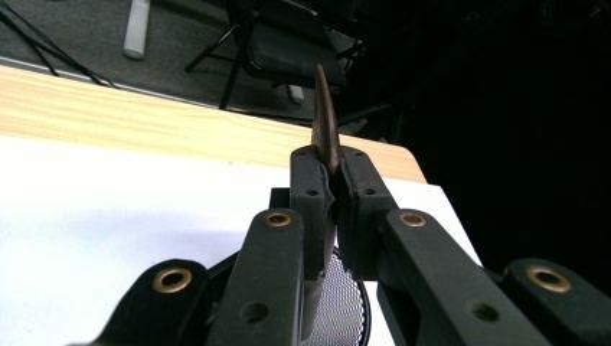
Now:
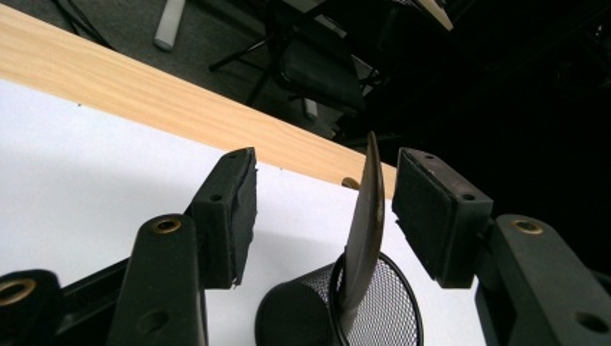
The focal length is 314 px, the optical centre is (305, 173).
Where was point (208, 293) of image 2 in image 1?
hidden
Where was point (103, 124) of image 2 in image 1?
[16, 151]
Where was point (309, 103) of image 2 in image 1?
[292, 87]
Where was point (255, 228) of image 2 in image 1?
hidden
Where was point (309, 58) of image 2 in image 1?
[278, 41]
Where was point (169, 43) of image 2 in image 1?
[139, 52]
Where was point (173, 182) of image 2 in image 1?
[104, 198]
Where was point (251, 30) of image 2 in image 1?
[223, 23]
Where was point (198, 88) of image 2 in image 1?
[133, 95]
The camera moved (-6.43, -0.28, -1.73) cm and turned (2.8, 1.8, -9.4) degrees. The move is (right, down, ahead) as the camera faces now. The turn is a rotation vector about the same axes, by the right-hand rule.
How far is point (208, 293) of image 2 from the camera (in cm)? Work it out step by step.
In image 1: hidden, so can't triangulate
Estimated depth: about 24.4 cm
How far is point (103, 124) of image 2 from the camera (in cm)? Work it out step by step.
In image 1: (16, 151)
Lens distortion: small
With the camera's turn undone = (16, 151) rotated by (-2.8, -1.8, 9.4) degrees = (6, 117)
Parallax in x = 6 - 103 = -97 px
Pixels from centre = 6 - 305 = -299 px
Depth = (focal length * move right - pixels from centre * move ahead) / parallax = (314 * (-6.43) - (-299) * (-1.73)) / (-97) = (-2019.02 - 517.27) / (-97) = -2536.29 / (-97) = 26.1 cm
